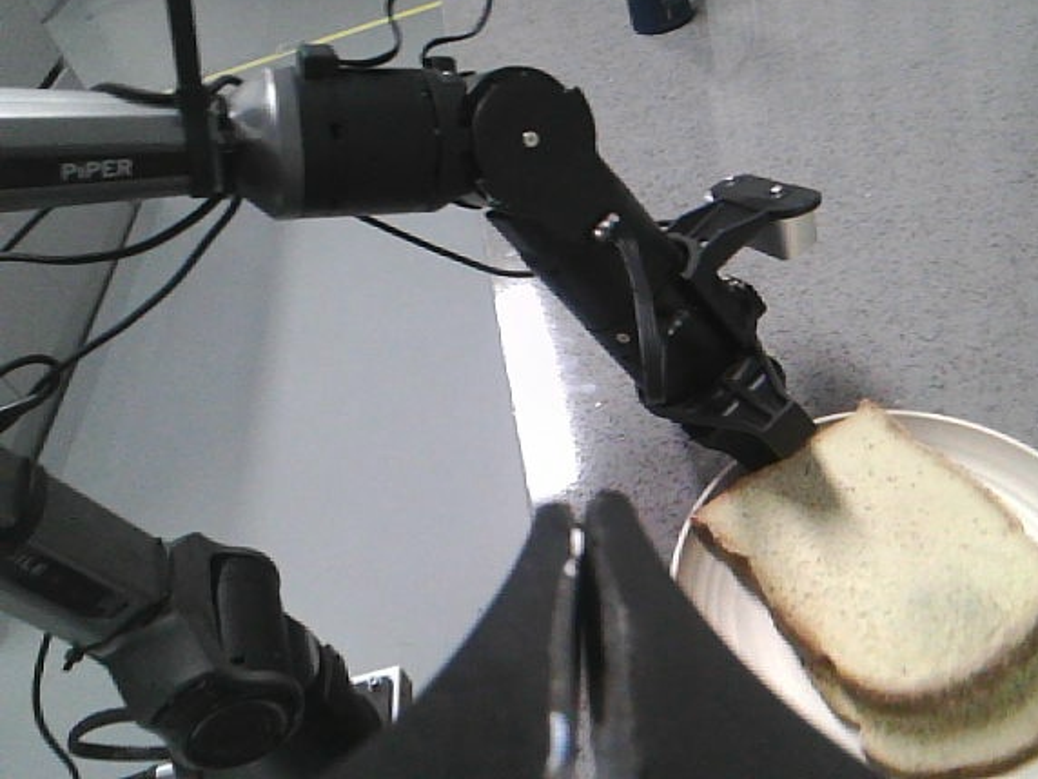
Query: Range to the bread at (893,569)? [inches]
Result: ~14.6 inches
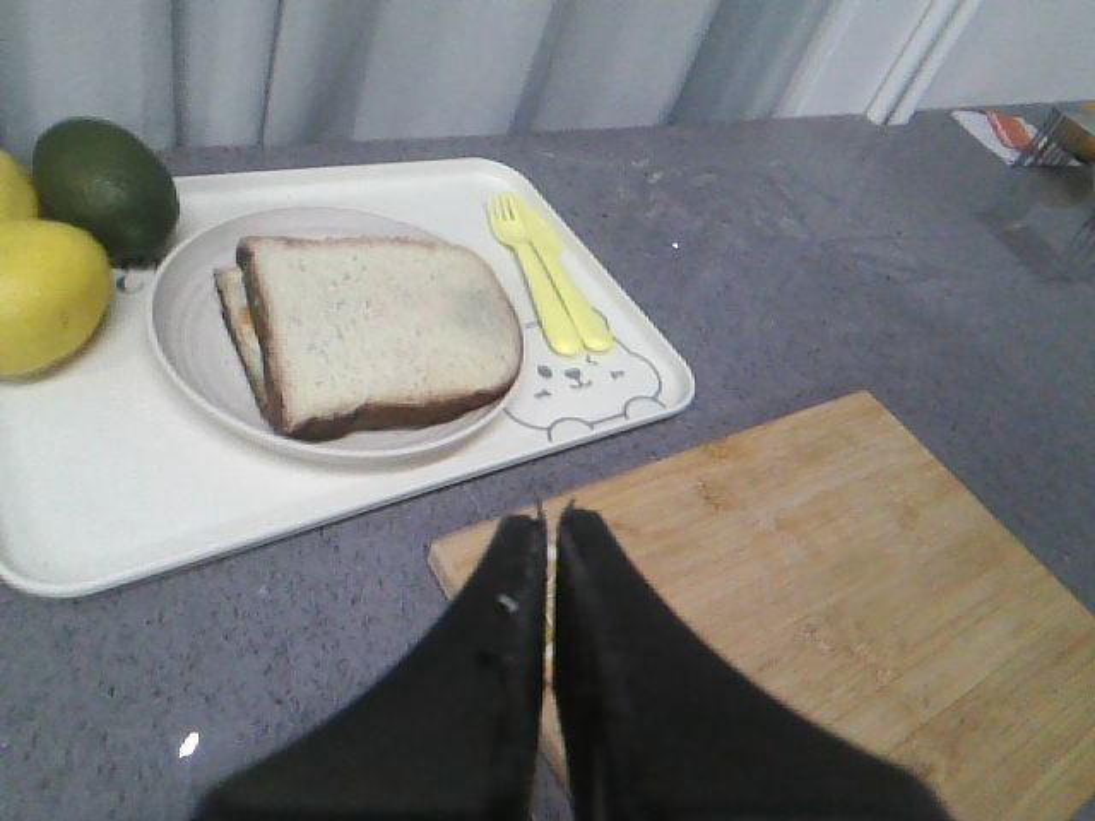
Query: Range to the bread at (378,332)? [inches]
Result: ~16.6 inches
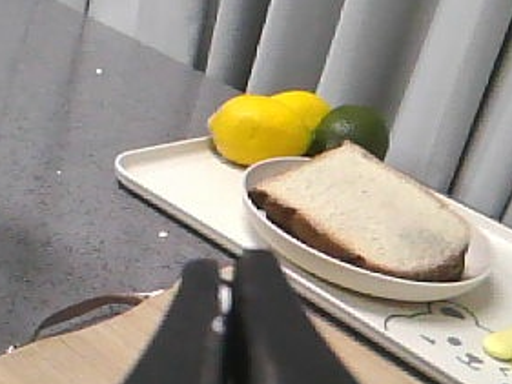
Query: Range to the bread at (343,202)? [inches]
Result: ~25.3 inches
